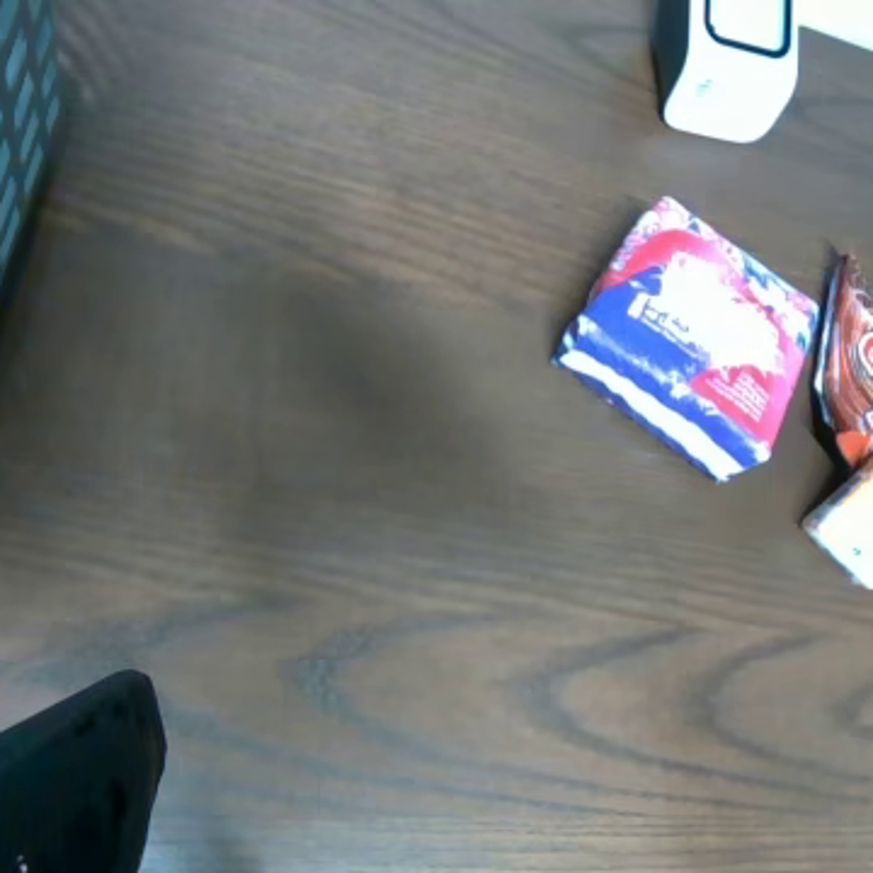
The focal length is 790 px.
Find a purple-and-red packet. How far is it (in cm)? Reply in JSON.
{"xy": [689, 331], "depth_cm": 45.0}
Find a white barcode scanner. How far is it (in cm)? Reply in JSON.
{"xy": [728, 40], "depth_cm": 53.3}
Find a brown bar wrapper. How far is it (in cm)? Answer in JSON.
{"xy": [852, 379], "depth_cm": 51.2}
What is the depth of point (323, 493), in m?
0.404
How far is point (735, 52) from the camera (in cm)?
53.2
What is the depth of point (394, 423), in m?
0.430
